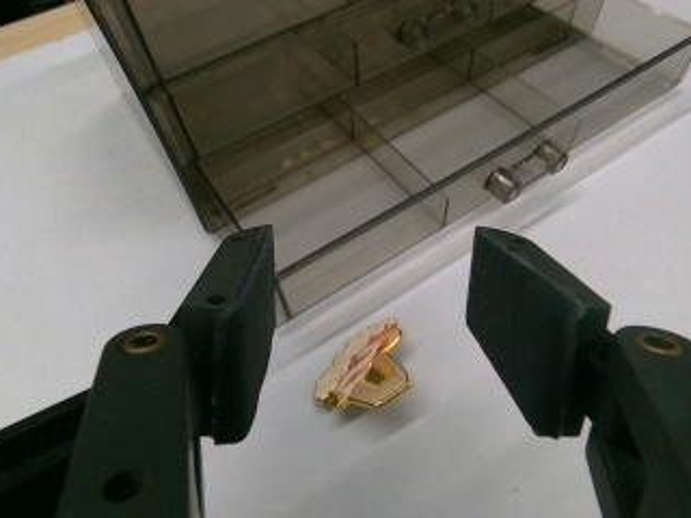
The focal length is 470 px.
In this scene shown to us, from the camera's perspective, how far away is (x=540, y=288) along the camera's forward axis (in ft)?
0.267

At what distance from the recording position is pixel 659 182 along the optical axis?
0.651ft

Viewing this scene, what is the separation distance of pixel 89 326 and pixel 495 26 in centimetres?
21.9

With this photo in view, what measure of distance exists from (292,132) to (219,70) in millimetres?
44

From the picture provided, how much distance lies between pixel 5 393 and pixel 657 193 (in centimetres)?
26.7

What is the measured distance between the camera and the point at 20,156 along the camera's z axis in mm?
243

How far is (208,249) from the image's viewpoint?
0.198 meters

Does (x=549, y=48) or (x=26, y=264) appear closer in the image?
(x=26, y=264)

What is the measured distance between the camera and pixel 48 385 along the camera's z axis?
0.169 metres

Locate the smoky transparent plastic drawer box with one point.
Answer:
[370,119]

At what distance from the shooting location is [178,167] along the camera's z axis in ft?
0.554

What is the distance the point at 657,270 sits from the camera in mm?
175

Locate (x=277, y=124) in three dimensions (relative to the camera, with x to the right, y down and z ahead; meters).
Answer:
(-0.026, -0.053, 0.182)

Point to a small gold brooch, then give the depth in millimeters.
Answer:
(366, 367), 152 millimeters

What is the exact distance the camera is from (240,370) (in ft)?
0.250

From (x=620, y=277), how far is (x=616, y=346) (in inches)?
4.86

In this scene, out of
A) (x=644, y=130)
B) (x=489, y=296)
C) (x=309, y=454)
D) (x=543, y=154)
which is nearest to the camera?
(x=489, y=296)

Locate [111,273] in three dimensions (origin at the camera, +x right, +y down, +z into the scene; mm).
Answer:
(-98, 6, 195)

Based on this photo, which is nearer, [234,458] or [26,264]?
[234,458]
